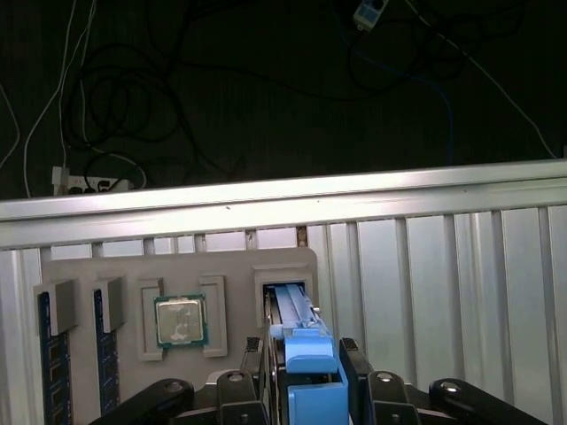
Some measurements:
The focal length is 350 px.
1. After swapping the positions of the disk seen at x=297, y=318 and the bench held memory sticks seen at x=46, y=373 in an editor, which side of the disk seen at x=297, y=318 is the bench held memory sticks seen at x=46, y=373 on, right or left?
right
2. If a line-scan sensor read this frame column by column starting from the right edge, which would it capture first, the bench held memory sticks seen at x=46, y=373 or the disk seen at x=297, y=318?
the disk
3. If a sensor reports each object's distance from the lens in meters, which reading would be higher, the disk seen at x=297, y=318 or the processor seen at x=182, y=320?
the processor
